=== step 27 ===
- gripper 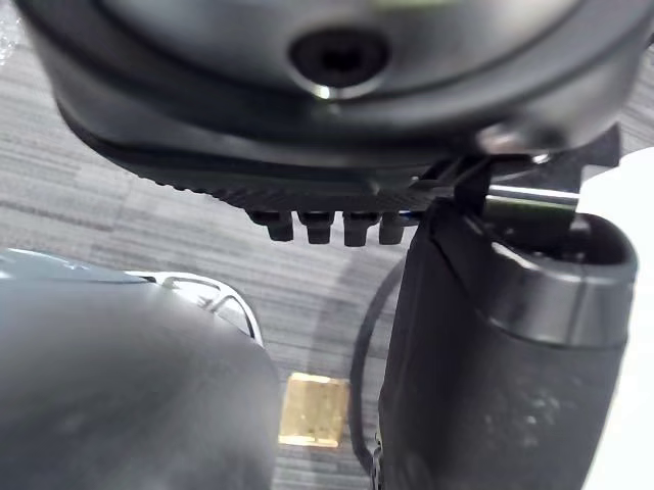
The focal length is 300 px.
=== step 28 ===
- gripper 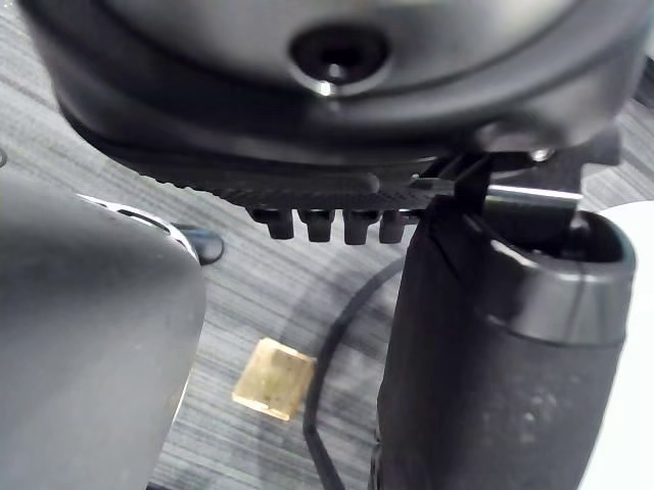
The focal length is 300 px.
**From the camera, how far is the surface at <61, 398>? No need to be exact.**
3 inches

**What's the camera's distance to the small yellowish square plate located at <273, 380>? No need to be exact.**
23 inches

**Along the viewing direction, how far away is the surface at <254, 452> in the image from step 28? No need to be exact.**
23 inches

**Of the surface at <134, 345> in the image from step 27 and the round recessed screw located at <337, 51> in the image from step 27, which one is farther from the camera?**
the surface at <134, 345> in the image from step 27

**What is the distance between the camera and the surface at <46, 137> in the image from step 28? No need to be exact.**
20 inches

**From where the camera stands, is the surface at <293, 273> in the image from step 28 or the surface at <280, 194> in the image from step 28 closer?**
the surface at <280, 194> in the image from step 28

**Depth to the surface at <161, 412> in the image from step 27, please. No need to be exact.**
4 inches

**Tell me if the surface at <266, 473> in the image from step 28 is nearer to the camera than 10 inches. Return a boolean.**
false

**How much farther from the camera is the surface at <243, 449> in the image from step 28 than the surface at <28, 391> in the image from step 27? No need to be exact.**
20 inches

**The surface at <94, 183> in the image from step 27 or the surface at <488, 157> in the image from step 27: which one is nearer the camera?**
the surface at <488, 157> in the image from step 27

